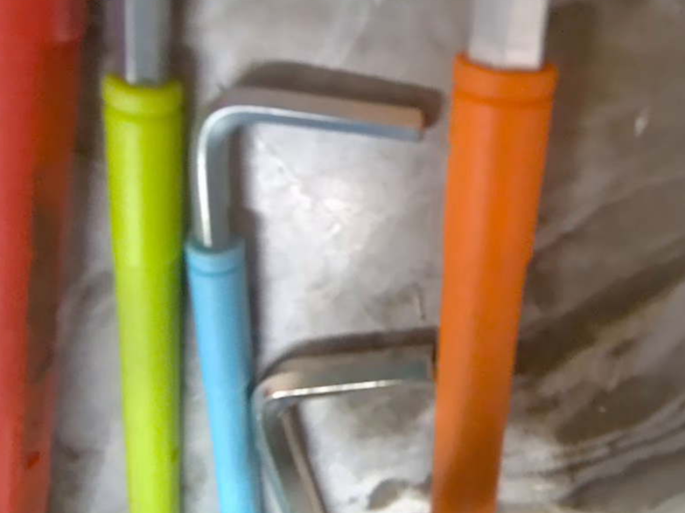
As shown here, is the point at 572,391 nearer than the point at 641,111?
No

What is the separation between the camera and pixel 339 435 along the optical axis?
104mm

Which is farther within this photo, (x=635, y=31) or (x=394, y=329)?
(x=394, y=329)

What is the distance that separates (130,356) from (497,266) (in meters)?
0.058

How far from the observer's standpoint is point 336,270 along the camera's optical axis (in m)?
0.088

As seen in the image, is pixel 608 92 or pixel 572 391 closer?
pixel 608 92

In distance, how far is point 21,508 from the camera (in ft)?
0.351

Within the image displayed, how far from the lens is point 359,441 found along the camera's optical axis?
0.340 feet

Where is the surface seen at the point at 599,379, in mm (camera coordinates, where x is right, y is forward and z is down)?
(39, 85, 18)

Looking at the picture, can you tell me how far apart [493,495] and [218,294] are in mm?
49

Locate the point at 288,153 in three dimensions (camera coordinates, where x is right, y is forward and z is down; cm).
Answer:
(-0.6, 8.2, -1.3)

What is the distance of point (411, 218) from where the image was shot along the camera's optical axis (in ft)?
0.265

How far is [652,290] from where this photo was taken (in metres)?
0.075

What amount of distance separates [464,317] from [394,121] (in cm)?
2.5

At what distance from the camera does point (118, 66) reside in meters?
0.081

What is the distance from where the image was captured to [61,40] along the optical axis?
0.074 m

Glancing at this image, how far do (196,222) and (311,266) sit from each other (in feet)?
0.054

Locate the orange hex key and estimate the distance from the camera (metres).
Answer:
[484,291], 0.071 metres
